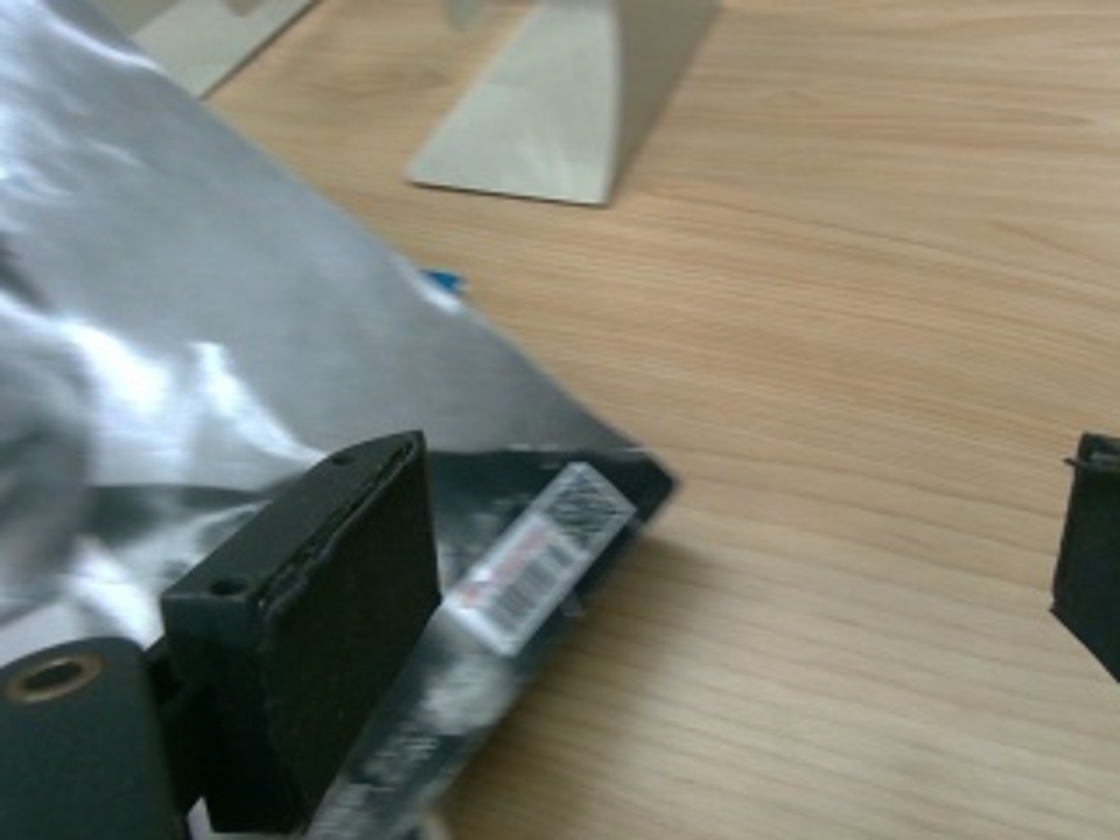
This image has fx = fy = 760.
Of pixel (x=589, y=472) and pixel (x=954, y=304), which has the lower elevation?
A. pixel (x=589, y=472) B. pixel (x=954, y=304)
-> B. pixel (x=954, y=304)
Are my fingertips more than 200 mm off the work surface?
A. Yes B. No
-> B. No
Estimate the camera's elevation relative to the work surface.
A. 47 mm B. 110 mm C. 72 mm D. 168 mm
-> D. 168 mm
